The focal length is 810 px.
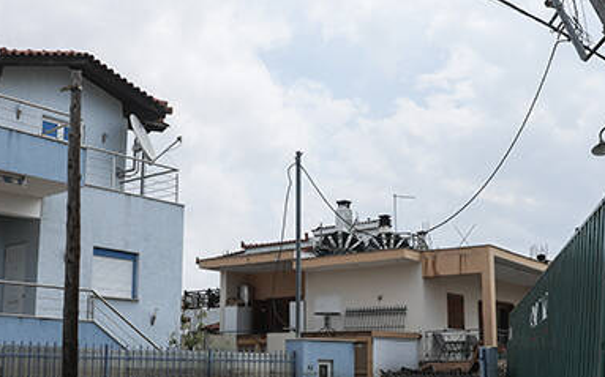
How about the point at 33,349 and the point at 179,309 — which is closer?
the point at 33,349

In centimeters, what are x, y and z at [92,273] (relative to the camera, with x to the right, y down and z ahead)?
(-461, 188, 1758)

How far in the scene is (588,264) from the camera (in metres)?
9.97

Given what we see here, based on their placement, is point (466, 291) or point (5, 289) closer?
point (5, 289)

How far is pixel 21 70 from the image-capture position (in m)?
19.0

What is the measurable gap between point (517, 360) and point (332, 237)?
15096 millimetres

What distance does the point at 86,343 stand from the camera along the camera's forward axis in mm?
14963

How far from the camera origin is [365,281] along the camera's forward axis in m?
29.6

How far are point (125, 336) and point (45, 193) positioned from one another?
350 cm

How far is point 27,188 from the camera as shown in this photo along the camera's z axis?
54.9 feet

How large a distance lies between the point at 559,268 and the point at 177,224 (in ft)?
32.5

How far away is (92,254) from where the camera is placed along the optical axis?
17.6 metres

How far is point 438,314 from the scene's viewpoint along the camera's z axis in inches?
1124

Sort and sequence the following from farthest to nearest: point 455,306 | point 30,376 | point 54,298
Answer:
point 455,306 → point 54,298 → point 30,376

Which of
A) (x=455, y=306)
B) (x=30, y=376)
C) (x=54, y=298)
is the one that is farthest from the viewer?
(x=455, y=306)

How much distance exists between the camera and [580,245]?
1065cm

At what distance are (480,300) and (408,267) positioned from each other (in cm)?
325

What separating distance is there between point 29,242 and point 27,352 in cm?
545

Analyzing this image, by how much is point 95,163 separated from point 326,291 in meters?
13.6

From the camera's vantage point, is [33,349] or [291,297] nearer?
[33,349]

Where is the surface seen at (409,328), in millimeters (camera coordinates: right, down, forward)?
(3720, 4884, 27779)

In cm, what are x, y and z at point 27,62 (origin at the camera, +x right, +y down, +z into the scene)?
(-628, -287, 1856)

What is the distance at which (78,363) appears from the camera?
485 inches
